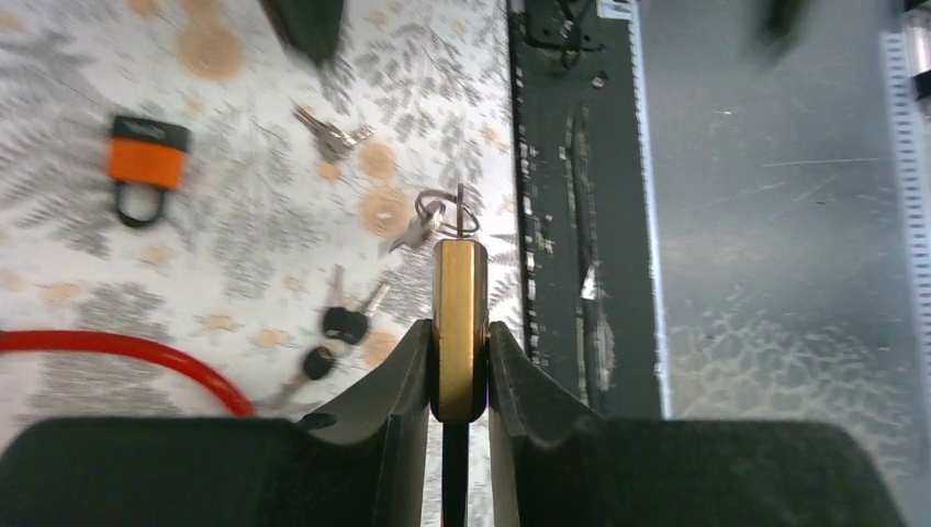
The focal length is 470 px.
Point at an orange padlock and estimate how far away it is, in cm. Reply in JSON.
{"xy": [149, 142], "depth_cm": 30.7}
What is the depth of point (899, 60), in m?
0.554
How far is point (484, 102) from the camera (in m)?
0.401
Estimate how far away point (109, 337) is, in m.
0.300
